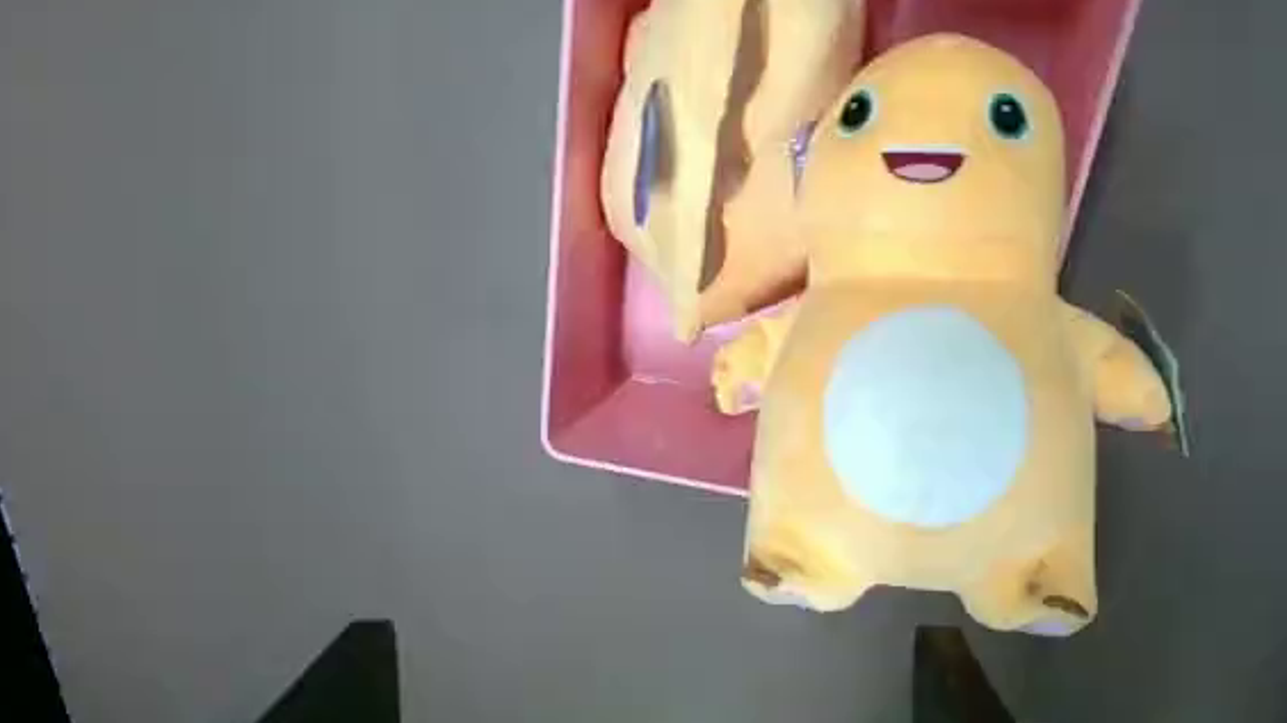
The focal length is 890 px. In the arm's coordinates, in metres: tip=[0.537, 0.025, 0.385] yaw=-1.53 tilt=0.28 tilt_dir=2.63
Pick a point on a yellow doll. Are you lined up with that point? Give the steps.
Yellow doll: at (929, 384)
Going straight down, the gripper lands at: (790, 248)
Offset right in the image ≈ 0.060 m
Offset up in the image ≈ -0.027 m
Image right, in the arm's axes = (cos(yaw), sin(yaw)) = (cos(-1.53), sin(-1.53)) = (0.041, -0.999)
Image up, in the arm's axes = (-sin(yaw), cos(yaw)) = (0.999, 0.041)
Move = offset right × image right + offset up × image up = 0.060 × (0.041, -0.999) + (-0.027) × (0.999, 0.041) = (-0.025, -0.061) m
Goal = tip + move = (0.537, 0.025) + (-0.025, -0.061) = (0.512, -0.036) m
Distance to move = √((-0.025)² + (-0.061)²) = 0.066 m
Lined up (within 0.02 m)? 0.066 ≥ 0.02, so no
